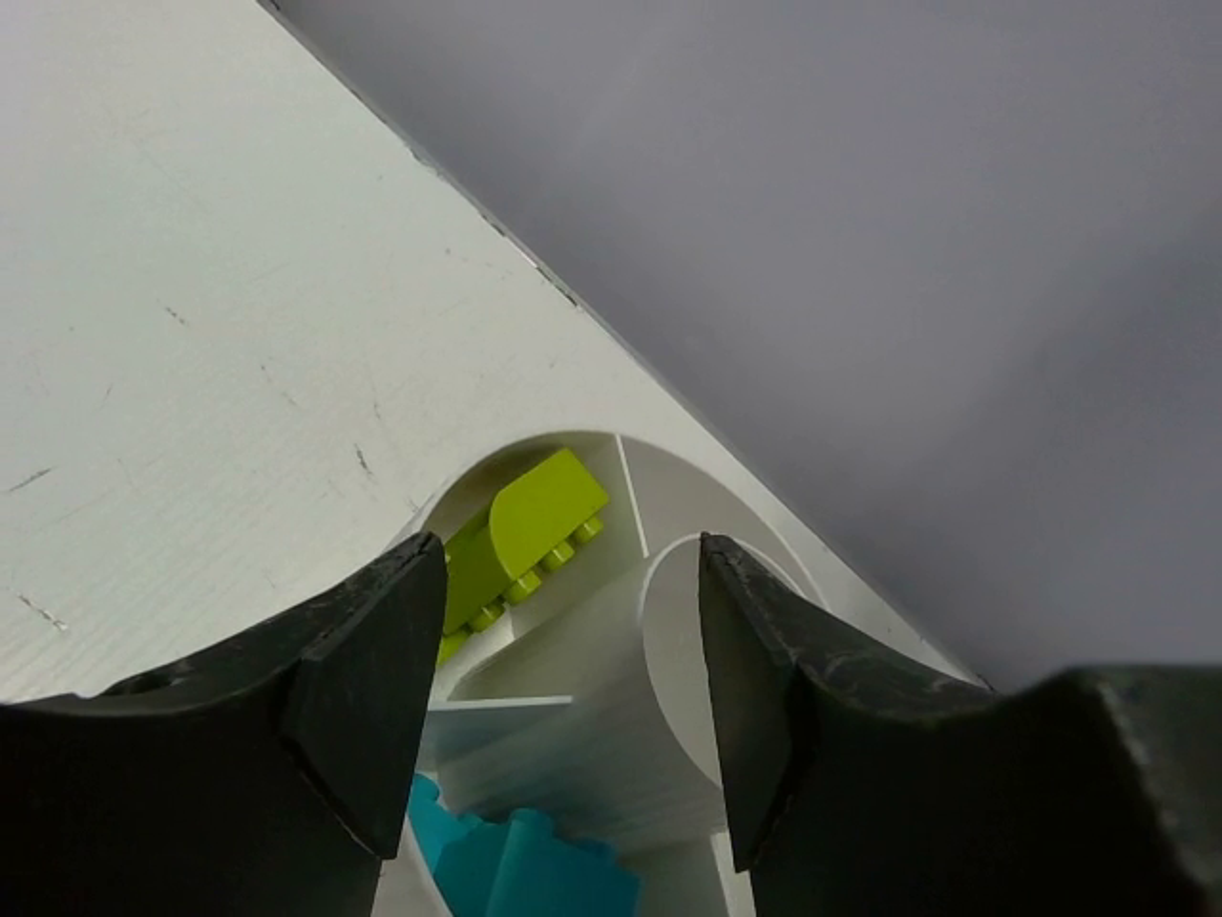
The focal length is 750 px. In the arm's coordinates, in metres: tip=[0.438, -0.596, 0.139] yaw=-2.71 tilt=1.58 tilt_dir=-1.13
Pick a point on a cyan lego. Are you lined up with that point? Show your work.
Cyan lego: at (506, 862)
Going straight down, the gripper lands at: (478, 625)
Offset right in the picture: about 0.007 m
Offset up in the picture: about -0.050 m
Picture right, in the arm's axes = (cos(yaw), sin(yaw)) = (cos(-2.71), sin(-2.71)) = (-0.908, -0.418)
Picture up, in the arm's axes = (-sin(yaw), cos(yaw)) = (0.418, -0.908)
Move = offset right * picture right + offset up * picture up = 0.007 * (-0.908, -0.418) + (-0.050) * (0.418, -0.908) = (-0.027, 0.042) m
New position = tip + move = (0.438, -0.596) + (-0.027, 0.042) = (0.411, -0.554) m
Distance to move = sqrt((-0.027)^2 + 0.042^2) = 0.050 m
Lined up (within 0.02 m)? 0.050 >= 0.02, so no
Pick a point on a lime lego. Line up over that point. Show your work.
Lime lego: at (526, 537)
Going straight down, the gripper lands at: (478, 625)
Offset right in the picture: about 0.003 m
Offset up in the picture: about 0.018 m
Picture right, in the arm's axes = (cos(yaw), sin(yaw)) = (cos(-2.71), sin(-2.71)) = (-0.908, -0.418)
Picture up, in the arm's axes = (-sin(yaw), cos(yaw)) = (0.418, -0.908)
Move = offset right * picture right + offset up * picture up = 0.003 * (-0.908, -0.418) + 0.018 * (0.418, -0.908) = (0.005, -0.018) m
New position = tip + move = (0.438, -0.596) + (0.005, -0.018) = (0.443, -0.614) m
Distance to move = sqrt(0.005^2 + (-0.018)^2) = 0.019 m
Lined up already (within 0.02 m)? 0.019 < 0.02, so yes
